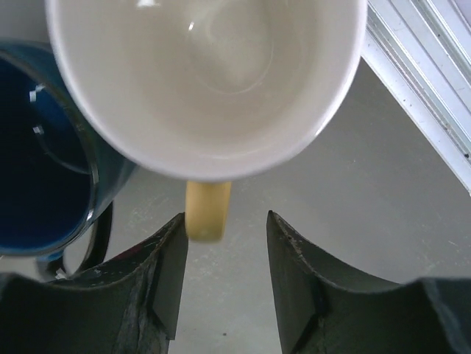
Toward the blue mug near (62, 175), the cream mug near (210, 91) must move in the image in this vertical direction: down.
The side of the image the cream mug near (210, 91) must move toward to reach the blue mug near (62, 175) is the left.
